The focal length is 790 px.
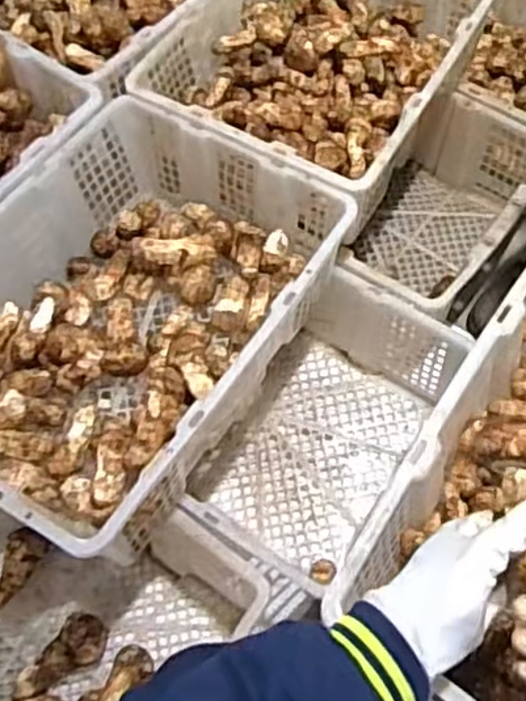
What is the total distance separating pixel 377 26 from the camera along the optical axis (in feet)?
3.719

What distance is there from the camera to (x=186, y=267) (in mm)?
990

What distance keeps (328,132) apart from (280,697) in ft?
2.481

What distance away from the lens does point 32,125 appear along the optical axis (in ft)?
3.610

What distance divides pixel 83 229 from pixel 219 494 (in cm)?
39.6

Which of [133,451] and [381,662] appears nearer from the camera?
[381,662]

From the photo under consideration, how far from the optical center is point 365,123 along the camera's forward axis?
999 mm

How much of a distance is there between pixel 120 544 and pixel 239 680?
1.278 feet

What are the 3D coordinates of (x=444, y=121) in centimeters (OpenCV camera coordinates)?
(29.0, -36.8, 121.9)

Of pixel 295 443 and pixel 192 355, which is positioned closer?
pixel 192 355

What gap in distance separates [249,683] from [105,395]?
1.835ft

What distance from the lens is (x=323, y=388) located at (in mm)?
1158

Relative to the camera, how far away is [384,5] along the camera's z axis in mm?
1187

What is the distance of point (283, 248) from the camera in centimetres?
101.6

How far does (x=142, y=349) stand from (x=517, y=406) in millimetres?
441

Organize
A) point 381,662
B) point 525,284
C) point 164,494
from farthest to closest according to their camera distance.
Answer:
point 164,494
point 525,284
point 381,662

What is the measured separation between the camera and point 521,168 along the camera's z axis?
118.2cm

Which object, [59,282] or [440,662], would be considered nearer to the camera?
[440,662]

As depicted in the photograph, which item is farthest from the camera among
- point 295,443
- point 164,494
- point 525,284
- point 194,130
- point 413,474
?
point 295,443

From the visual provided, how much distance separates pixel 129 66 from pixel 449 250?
1.832 ft

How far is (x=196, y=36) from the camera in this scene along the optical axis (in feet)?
3.511

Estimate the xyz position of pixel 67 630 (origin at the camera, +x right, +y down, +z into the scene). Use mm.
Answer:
(-222, 318, 977)

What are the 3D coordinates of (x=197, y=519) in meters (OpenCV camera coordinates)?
(-0.071, 0.186, 0.924)
